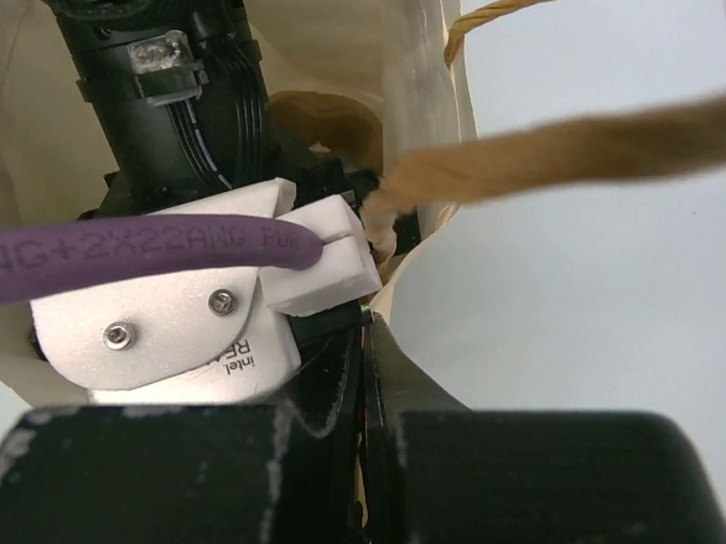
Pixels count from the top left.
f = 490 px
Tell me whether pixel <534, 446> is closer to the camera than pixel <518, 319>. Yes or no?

yes

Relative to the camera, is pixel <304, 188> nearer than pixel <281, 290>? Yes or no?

no

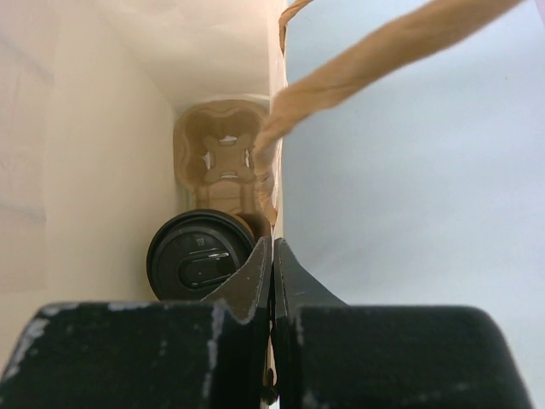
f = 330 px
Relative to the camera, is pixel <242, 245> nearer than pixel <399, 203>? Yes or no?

yes

